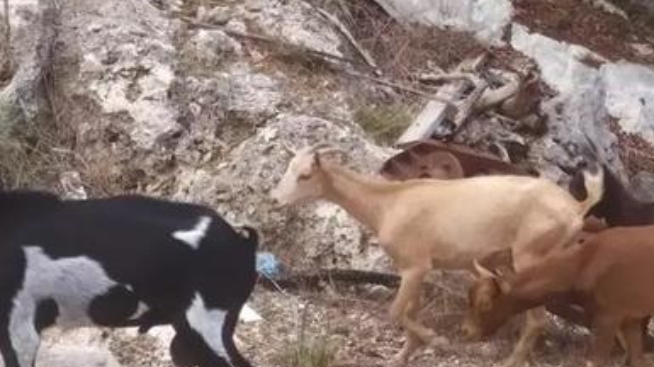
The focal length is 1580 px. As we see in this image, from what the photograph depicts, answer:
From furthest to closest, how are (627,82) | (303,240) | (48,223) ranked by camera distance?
(627,82) > (303,240) > (48,223)

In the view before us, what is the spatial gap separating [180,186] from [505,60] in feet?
8.77

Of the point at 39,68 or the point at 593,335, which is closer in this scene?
the point at 593,335

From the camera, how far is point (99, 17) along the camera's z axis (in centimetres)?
978

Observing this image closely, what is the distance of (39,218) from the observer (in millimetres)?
6053

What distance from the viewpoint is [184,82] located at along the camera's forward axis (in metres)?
9.46

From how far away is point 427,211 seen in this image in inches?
299

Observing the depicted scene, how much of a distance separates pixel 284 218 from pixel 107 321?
287cm

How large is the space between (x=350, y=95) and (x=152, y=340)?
2.73 m

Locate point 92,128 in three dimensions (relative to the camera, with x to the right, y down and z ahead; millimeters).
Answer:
(-1346, -318, 9264)

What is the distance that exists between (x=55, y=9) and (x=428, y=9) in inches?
107

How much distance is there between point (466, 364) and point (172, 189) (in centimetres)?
225

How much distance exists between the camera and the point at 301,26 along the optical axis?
33.4 feet

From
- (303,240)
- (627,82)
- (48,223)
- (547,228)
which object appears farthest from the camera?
(627,82)

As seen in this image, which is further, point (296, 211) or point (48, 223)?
point (296, 211)

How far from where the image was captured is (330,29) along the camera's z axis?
1041cm

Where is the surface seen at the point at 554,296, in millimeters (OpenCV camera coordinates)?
(1022, 508, 7075)

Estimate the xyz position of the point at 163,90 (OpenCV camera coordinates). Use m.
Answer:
(-0.95, -0.54, 9.33)

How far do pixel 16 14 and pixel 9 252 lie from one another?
12.5ft

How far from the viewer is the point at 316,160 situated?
7.82 metres

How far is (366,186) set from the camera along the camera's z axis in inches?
306

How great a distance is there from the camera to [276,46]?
9953mm

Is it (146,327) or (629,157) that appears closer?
(146,327)
